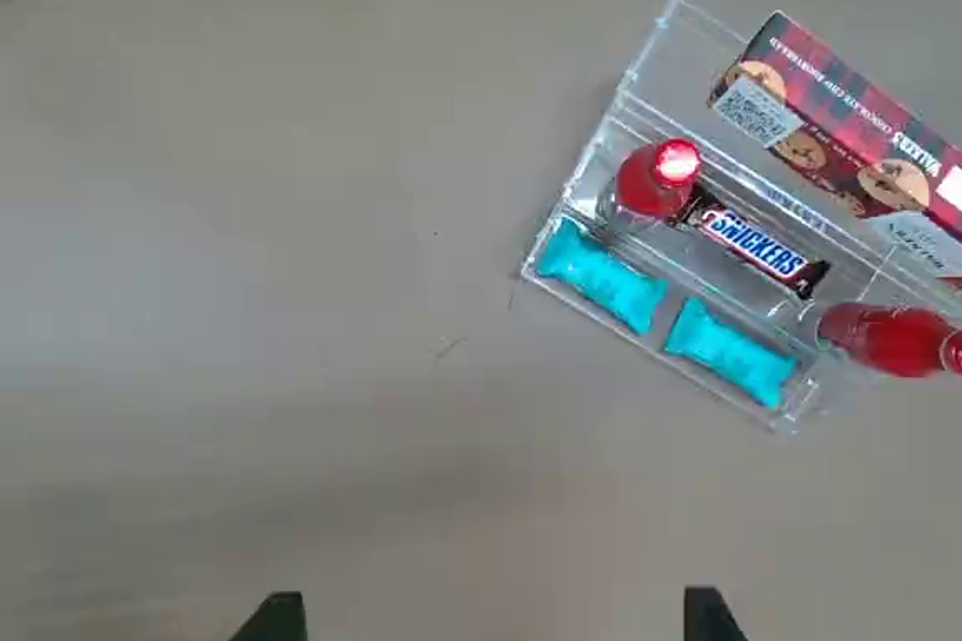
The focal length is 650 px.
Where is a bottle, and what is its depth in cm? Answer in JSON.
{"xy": [907, 343], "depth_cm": 43.8}
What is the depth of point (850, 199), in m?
0.453
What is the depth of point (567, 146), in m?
0.620
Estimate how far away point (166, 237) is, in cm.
63.6
